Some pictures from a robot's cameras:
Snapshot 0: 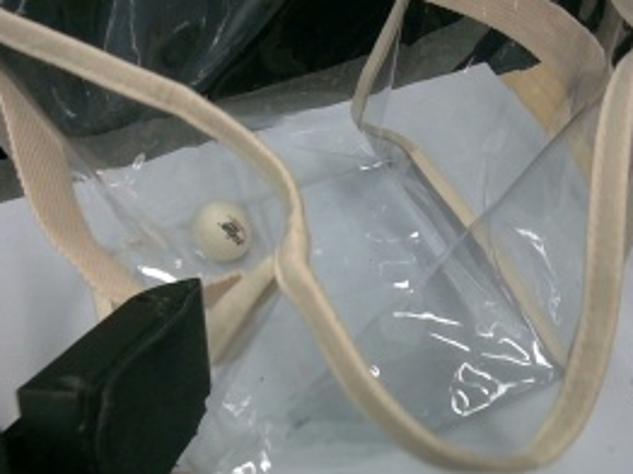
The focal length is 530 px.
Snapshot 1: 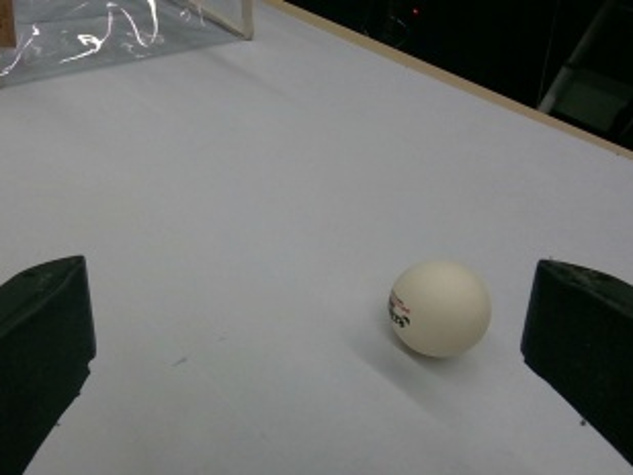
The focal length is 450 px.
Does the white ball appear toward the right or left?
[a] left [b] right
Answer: b
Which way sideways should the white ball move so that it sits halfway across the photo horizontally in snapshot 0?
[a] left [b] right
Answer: b
